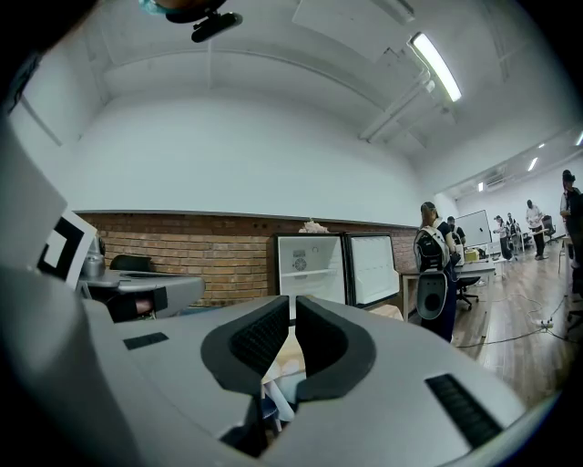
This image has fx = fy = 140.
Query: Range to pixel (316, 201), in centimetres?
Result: 118.8 centimetres.
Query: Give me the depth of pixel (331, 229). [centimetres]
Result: 129.7 centimetres.
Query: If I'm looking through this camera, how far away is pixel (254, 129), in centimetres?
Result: 112.6 centimetres.
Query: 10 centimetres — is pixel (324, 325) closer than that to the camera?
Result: Yes.
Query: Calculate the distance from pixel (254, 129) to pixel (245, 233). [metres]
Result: 0.996 metres.
